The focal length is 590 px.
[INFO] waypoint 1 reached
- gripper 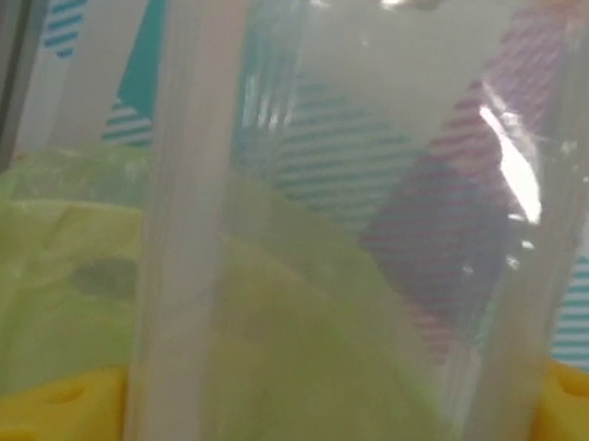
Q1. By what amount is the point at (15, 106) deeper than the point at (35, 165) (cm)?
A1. 17.8 cm

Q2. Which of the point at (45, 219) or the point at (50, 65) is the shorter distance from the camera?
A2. the point at (45, 219)

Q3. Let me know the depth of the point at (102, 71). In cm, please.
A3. 36.4 cm

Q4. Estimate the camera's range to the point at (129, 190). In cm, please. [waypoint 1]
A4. 23.3 cm

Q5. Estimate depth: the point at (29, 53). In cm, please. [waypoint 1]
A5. 37.1 cm

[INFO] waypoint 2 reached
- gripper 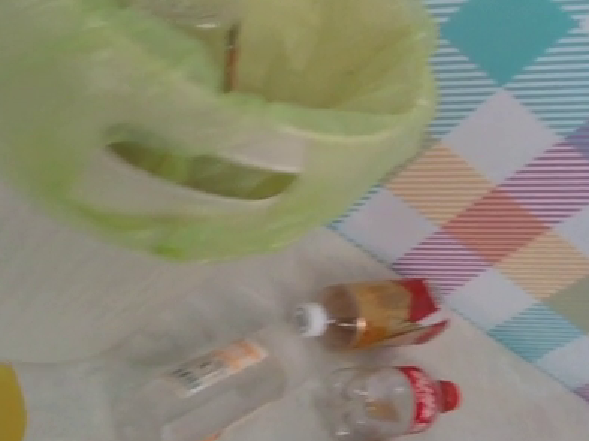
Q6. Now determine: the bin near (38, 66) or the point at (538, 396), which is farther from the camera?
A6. the point at (538, 396)

